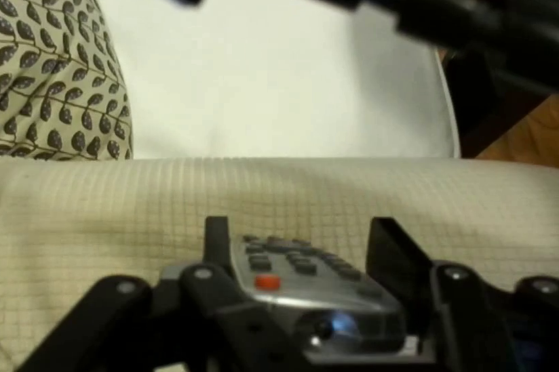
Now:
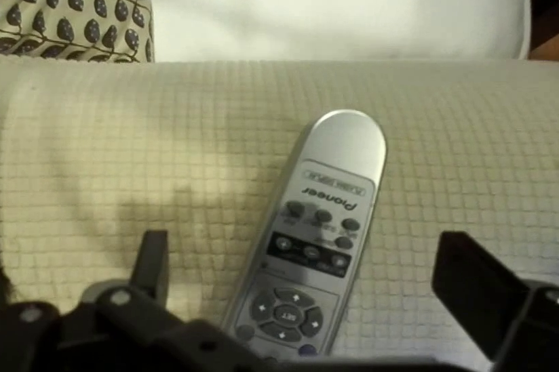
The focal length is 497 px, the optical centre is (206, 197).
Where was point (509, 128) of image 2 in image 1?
[432, 205]
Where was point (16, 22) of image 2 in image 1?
[12, 131]
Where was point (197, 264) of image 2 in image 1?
hidden
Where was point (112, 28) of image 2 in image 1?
[96, 139]
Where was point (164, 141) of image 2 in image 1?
[139, 215]
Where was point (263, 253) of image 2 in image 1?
hidden
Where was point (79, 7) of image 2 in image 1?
[68, 120]
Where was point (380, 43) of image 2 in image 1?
[331, 154]
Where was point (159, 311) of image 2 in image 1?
on the gripper
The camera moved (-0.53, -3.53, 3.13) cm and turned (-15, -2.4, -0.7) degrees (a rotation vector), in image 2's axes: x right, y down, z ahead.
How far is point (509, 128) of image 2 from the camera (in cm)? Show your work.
Match in image 1: (432, 205)
Lens distortion: small
Without the rotation = (432, 205) rotated by (15, 2.4, 0.7) degrees = (466, 74)
Shift in y = 74 - 128 = -54 px
Pixels from centre = 74 - 197 = -123 px
Depth = (focal length * move down - pixels from centre * move ahead) / shift = (497 * (-3.53) - (-123) * 3.13) / (-54) = (-1754.41 - (-384.99)) / (-54) = -1369.42 / (-54) = 25.4 cm
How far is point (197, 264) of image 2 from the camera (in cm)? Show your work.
Match in image 1: hidden, so can't triangulate
Estimated depth ≈ 22.4 cm
